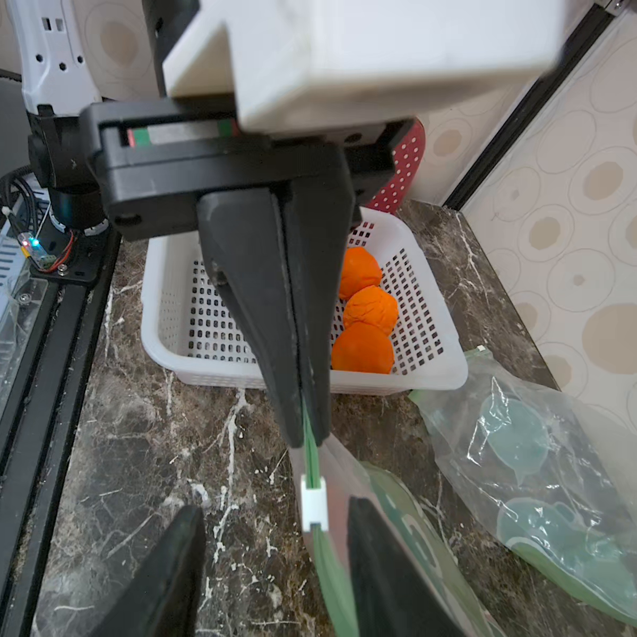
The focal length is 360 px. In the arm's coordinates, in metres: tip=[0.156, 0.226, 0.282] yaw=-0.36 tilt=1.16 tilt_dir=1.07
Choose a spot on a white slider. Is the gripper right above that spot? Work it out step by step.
White slider: pixel (313, 503)
Spot straight below the gripper: (172, 588)
Gap right in the image: about 0.015 m
Gap up in the image: about 0.008 m
Image right, in the arm's axes = (cos(yaw), sin(yaw)) = (cos(-0.36), sin(-0.36)) = (0.936, -0.352)
Image up, in the arm's axes = (-sin(yaw), cos(yaw)) = (0.352, 0.936)
Move = gap right * image right + gap up * image up = 0.015 * (0.936, -0.352) + 0.008 * (0.352, 0.936) = (0.017, 0.002) m
New position = tip + move = (0.156, 0.226) + (0.017, 0.002) = (0.173, 0.228) m
Length of the move = sqrt(0.017^2 + 0.002^2) = 0.017 m
Lined up (within 0.02 m)? 0.017 < 0.02, so yes
